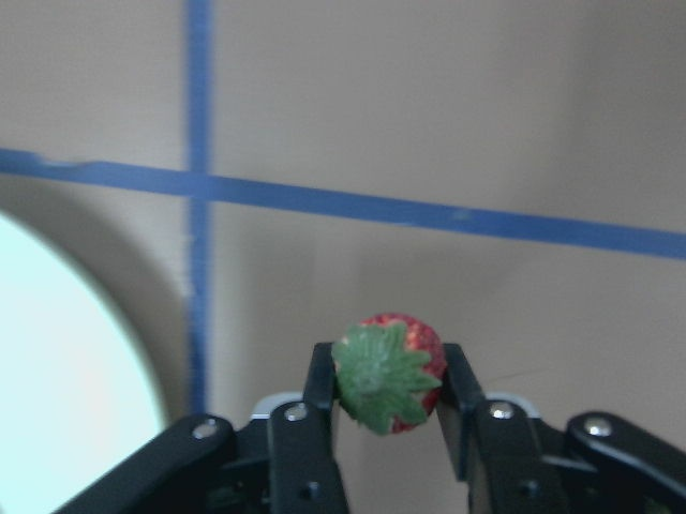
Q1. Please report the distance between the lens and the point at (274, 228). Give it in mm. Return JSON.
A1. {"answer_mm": 195}

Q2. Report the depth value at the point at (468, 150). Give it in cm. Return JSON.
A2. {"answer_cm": 18.2}

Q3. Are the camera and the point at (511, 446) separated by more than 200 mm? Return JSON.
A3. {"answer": false}

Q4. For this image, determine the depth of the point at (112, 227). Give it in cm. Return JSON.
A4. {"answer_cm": 20.0}

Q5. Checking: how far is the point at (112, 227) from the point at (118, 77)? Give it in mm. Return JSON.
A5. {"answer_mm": 58}

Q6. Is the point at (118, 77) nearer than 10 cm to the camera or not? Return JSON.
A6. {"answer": false}

